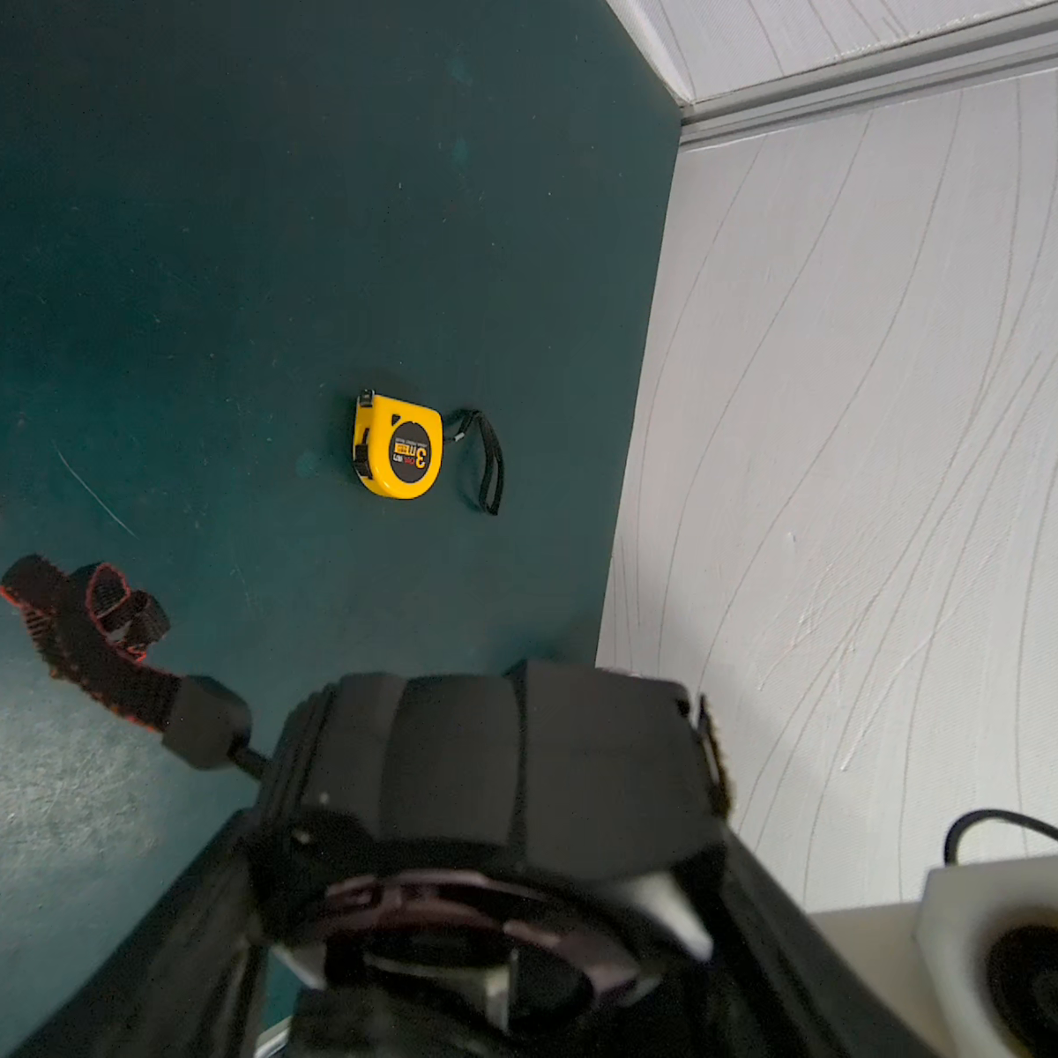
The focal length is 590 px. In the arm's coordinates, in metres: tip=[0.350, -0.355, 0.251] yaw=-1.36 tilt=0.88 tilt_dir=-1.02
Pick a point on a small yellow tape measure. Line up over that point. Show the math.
Small yellow tape measure: at (399, 435)
Going straight down, the gripper lands at: (52, 562)
Gap right in the picture ≈ 0.167 m
Gap up in the picture ≈ 0.040 m
Picture right, in the arm's axes = (cos(yaw), sin(yaw)) = (cos(-1.36), sin(-1.36)) = (0.209, -0.978)
Picture up, in the arm's axes = (-sin(yaw), cos(yaw)) = (0.978, 0.209)
Move = gap right × picture right + gap up × picture up = 0.167 × (0.209, -0.978) + 0.040 × (0.978, 0.209) = (0.074, -0.155) m
New position = tip + move = (0.350, -0.355) + (0.074, -0.155) = (0.424, -0.510) m
Distance to move = √(0.074² + (-0.155)²) = 0.172 m
Lined up before the move (within 0.02 m)? 0.172 ≥ 0.02, so no
